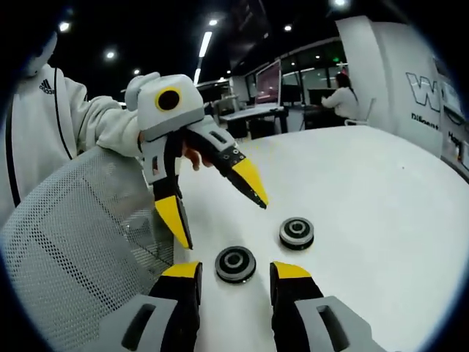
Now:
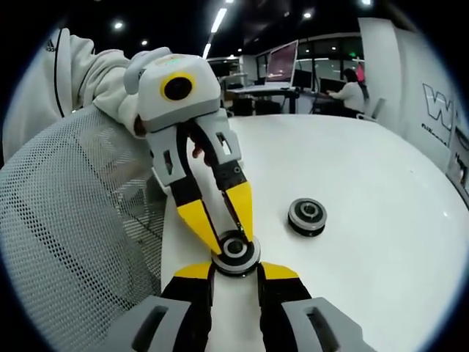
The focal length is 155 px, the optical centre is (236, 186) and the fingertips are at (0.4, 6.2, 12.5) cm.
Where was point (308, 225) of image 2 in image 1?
[297, 241]
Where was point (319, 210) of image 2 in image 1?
[306, 226]
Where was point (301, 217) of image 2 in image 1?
[290, 235]
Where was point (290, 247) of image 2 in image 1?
[283, 260]
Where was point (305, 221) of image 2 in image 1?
[294, 237]
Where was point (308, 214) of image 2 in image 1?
[297, 231]
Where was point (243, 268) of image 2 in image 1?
[242, 275]
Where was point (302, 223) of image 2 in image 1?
[291, 240]
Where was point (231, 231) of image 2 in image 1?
[230, 247]
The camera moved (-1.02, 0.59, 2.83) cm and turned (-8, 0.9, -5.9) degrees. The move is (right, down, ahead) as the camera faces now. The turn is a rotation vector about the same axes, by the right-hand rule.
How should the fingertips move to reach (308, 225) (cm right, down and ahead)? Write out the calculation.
Match in image 1: (297, 241)
Lens distortion: small
With the camera's turn undone = (297, 241) rotated by (8, -0.9, 5.9) degrees = (287, 223)
Disparity in x = 287 − 308 = -21 px
Pixels from centre = 287 − 236 = 51 px
Depth = (focal length × move right − pixels from centre × move ahead) ÷ disparity = (155 × (-1.02) − 51 × 2.83) ÷ (-21) = (-158.1 − 144.33) ÷ (-21) = -302.43 ÷ (-21) = 14.4 cm
Right of the camera ≈ 7.3 cm
Down from the camera ≈ 4.0 cm
Offset = (right, down, depth) − fingertips = (7.3, 4.0, 14.4) − (0.4, 6.2, 12.5) = (6.9, -2.2, 1.9) cm
Between the fingers? no
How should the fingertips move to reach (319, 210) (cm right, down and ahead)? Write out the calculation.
Match in image 1: (306, 226)
Lens distortion: too large to triangulate
Estimated depth ≈ 14.4 cm
Right of the camera ≈ 8.6 cm
Down from the camera ≈ 2.5 cm
Offset = (right, down, depth) − fingertips = (8.6, 2.5, 14.4) − (0.4, 6.2, 12.5) = (8.2, -3.7, 1.9) cm
Between the fingers? no
